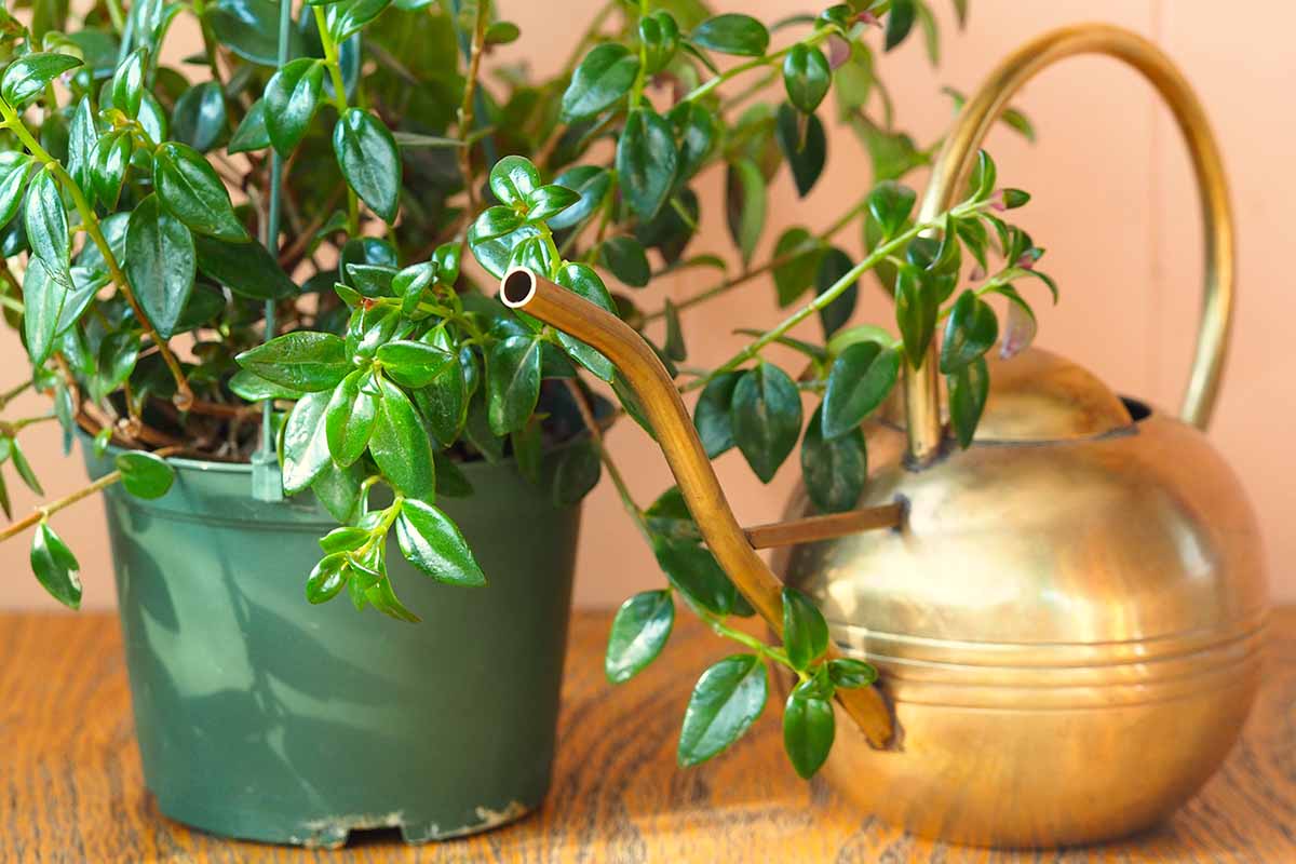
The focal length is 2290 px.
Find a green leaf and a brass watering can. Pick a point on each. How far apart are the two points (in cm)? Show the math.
Green leaf: at (160, 264), depth ≈ 66.7 cm
Brass watering can: at (1013, 556), depth ≈ 71.4 cm
Gap in the image plane ≈ 27.1 cm
Depth gap = 71.4 − 66.7 = 4.7 cm
Distance = √(gap in the image plane² + depth gap²) = √(27.1² + 4.7²) = 27.5 cm
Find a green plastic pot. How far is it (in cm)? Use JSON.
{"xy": [333, 664], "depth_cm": 73.1}
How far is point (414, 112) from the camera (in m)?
0.808
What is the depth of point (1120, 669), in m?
0.715
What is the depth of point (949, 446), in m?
0.741
